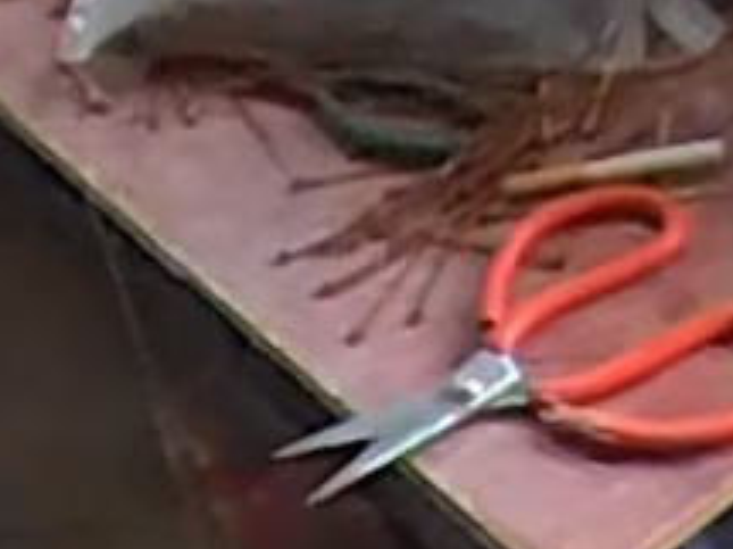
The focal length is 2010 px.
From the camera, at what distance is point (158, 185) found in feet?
2.733

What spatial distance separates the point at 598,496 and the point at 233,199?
21.6 centimetres

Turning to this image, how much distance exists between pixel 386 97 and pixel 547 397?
189mm

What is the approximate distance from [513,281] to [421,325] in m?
0.043

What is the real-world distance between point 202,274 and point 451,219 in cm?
10.1

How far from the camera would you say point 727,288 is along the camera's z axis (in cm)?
74.7

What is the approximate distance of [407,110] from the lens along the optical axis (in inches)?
33.16

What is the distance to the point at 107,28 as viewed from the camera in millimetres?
883

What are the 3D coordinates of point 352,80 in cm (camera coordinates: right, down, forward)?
(-0.6, -8.3, 86.1)

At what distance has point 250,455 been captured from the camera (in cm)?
117.3

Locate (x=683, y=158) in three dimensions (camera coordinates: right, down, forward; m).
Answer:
(0.127, -0.046, 0.806)

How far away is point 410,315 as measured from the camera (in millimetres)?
762

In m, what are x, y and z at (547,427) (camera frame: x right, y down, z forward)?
(0.063, 0.054, 0.707)

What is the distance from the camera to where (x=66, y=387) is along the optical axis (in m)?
1.686

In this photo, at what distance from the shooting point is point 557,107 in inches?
33.48

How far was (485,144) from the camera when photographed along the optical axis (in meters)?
0.820
